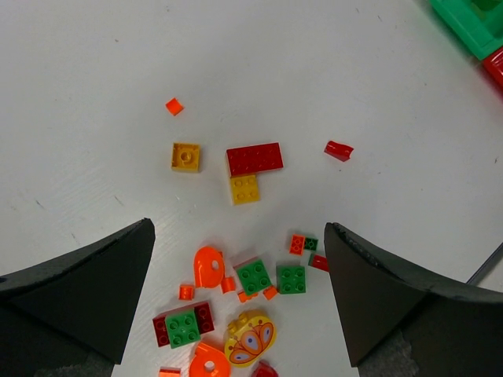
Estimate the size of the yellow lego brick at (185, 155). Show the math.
Real span ≈ 3.3 cm
Edge pixels: (184, 170), (187, 143)
Apparent span = √((187 - 184)² + (170 - 143)²) = 27 px
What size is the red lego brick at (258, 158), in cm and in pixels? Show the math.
Real span ≈ 6.3 cm
Edge pixels: (229, 163), (281, 155)
Apparent span = √((281 - 229)² + (163 - 155)²) = 53 px
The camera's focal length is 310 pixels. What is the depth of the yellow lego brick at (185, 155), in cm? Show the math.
Distance from the camera = focal length · real span / apparent span = 310 · 3.3 / 27 = 37.9 cm
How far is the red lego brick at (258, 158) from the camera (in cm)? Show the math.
Distance from the camera = focal length · real span / apparent span = 310 · 6.3 / 53 = 36.8 cm
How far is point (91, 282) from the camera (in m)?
0.09
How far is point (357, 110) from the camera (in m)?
0.44
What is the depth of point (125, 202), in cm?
37.0
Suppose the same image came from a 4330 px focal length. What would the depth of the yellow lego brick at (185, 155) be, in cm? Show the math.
Distance from the camera = focal length · real span / apparent span = 4330 · 3.3 / 27 = 529.2 cm
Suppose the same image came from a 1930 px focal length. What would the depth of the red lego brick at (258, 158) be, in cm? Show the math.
Distance from the camera = focal length · real span / apparent span = 1930 · 6.3 / 53 = 229.4 cm
